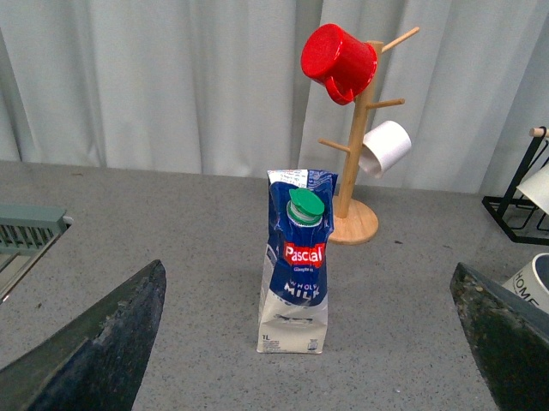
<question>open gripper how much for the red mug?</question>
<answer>9.2 centimetres.</answer>
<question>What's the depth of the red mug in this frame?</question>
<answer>39.1 centimetres.</answer>
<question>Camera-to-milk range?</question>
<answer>28.8 centimetres.</answer>
